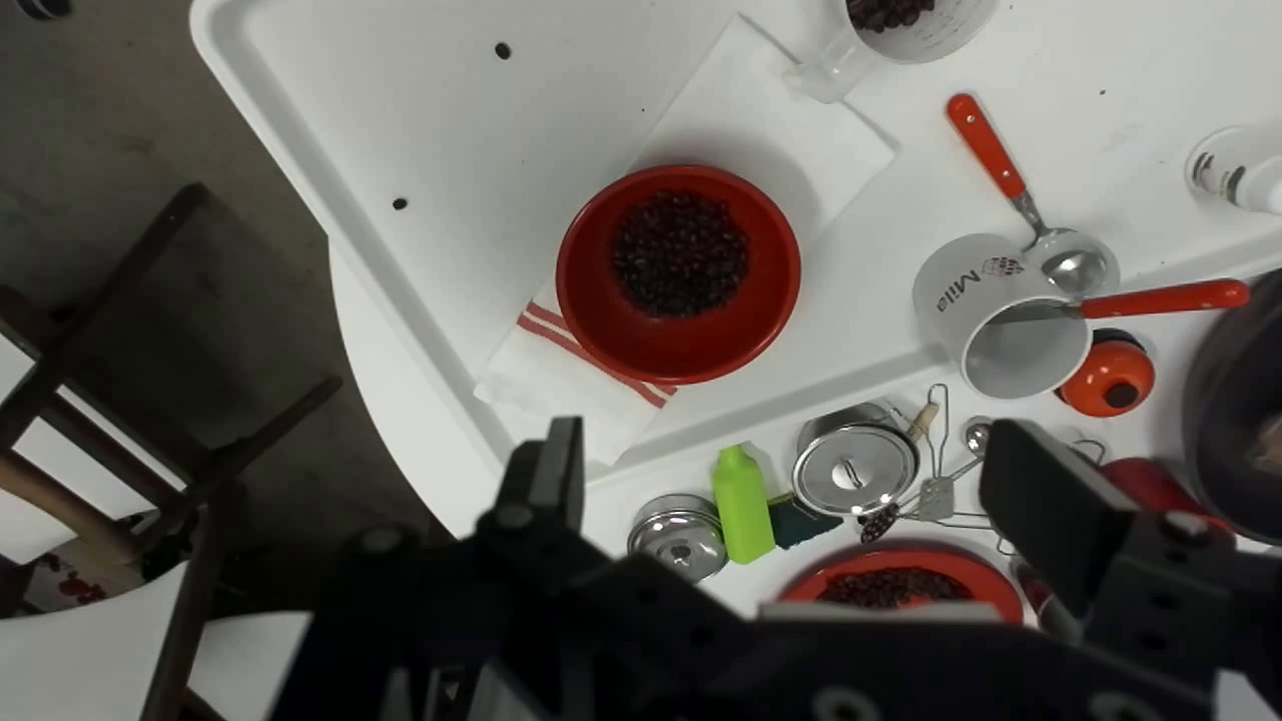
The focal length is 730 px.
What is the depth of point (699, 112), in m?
0.49
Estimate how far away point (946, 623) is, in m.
0.10
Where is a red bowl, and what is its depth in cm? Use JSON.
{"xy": [650, 350], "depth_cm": 54.1}
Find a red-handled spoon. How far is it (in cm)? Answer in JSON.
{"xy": [988, 145], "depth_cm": 48.4}
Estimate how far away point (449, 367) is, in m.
0.59
